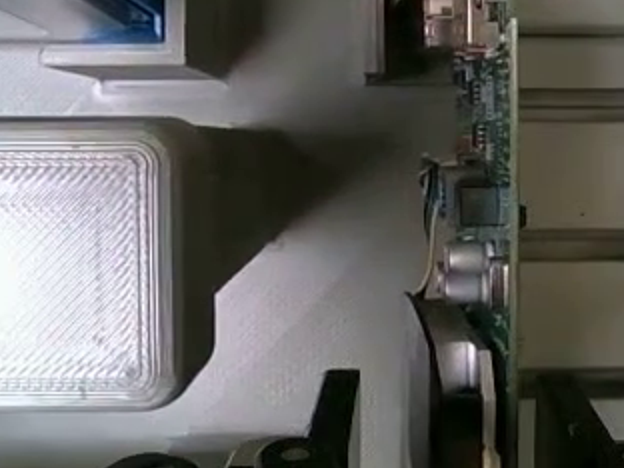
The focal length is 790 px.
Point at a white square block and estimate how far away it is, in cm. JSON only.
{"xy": [35, 261], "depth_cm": 7.5}
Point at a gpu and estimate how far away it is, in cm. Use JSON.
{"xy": [487, 173], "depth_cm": 14.9}
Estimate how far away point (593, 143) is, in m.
0.221
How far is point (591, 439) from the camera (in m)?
0.117
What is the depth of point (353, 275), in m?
0.219
